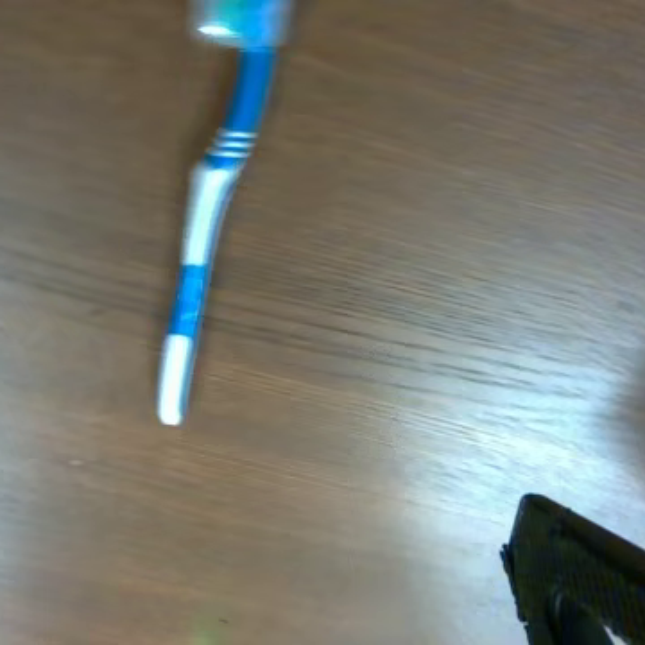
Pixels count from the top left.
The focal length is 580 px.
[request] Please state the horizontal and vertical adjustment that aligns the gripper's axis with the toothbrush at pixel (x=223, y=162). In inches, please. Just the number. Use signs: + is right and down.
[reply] -0.2, -1.3
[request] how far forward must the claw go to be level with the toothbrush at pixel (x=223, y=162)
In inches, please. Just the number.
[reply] 5.2
